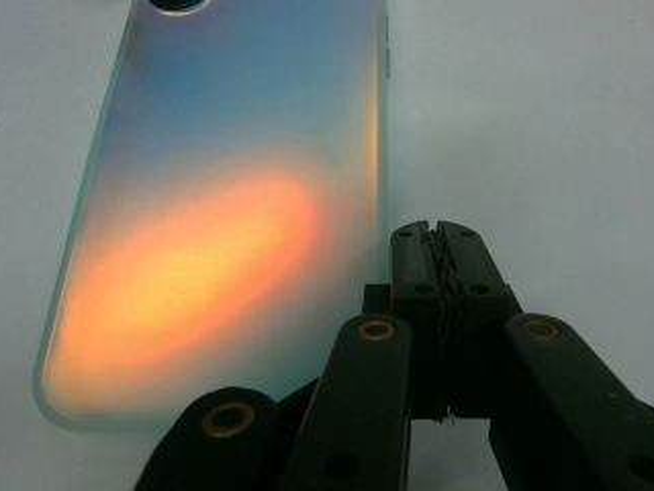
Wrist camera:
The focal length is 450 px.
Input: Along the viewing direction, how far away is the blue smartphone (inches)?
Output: 4.6 inches
